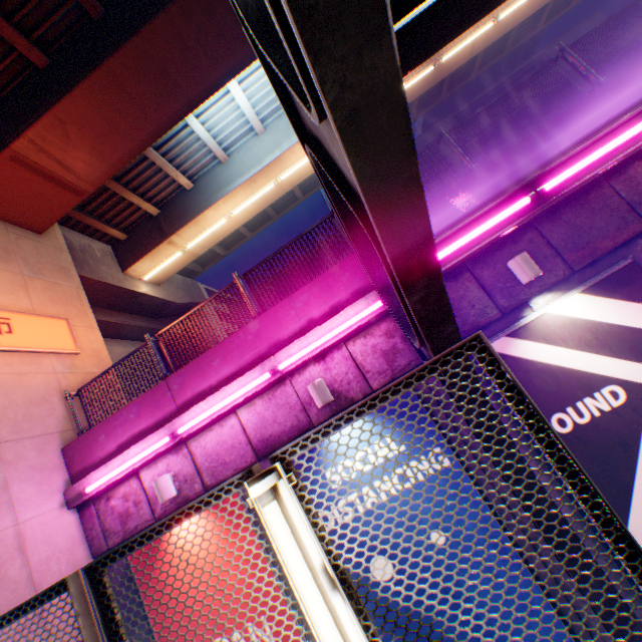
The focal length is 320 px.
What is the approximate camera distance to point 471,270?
5.30m

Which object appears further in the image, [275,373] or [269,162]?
[269,162]

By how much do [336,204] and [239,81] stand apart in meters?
10.7

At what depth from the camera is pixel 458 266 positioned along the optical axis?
5367mm

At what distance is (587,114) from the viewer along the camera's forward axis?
5.25 m

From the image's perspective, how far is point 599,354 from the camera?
4613 millimetres

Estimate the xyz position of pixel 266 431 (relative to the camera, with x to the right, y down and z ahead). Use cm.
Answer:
(-99, 200, 579)

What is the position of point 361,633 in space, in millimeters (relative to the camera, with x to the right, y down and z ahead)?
(172, 1323, 1359)

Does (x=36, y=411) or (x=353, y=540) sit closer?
(x=353, y=540)

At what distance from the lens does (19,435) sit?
6387 millimetres

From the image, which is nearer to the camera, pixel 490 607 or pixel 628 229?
pixel 490 607

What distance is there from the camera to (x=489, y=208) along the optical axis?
437 cm

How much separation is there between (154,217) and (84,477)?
10185 mm

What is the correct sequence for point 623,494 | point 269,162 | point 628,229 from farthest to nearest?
point 269,162, point 628,229, point 623,494

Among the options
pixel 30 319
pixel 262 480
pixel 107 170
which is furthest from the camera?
pixel 107 170

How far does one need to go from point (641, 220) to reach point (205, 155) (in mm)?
12878

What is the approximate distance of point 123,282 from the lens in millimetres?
12805

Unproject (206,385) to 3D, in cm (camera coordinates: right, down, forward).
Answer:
(-225, 127, 628)

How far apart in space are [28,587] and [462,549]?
7000 millimetres

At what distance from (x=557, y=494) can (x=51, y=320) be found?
11380 mm

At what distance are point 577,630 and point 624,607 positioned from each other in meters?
2.05

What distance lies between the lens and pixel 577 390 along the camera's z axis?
4.62 m

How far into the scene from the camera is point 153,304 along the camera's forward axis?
48.3 ft
